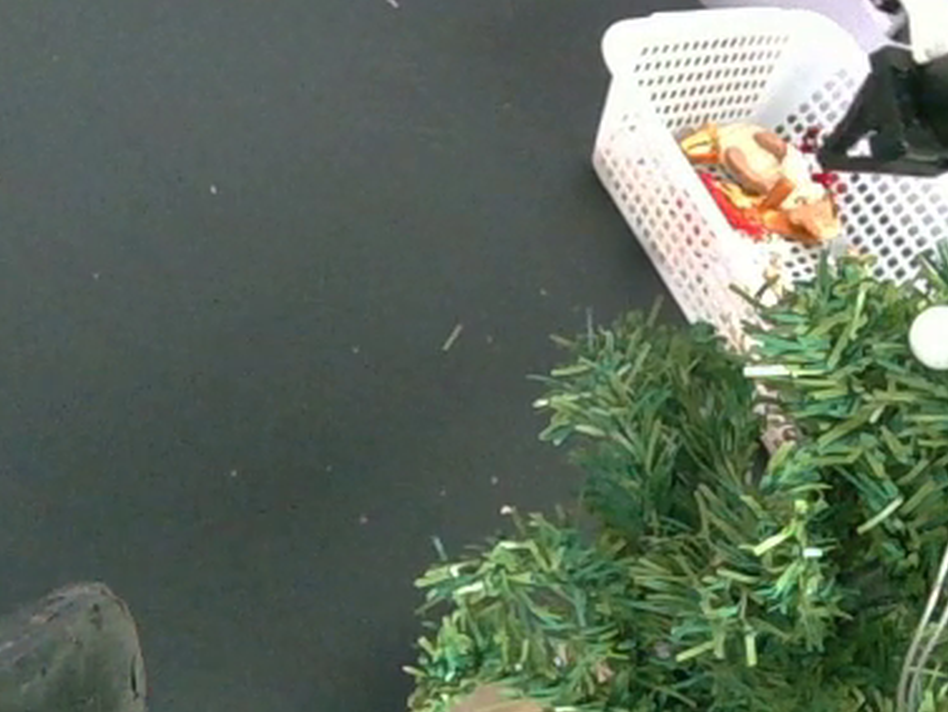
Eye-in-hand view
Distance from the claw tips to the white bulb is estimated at 169 mm.
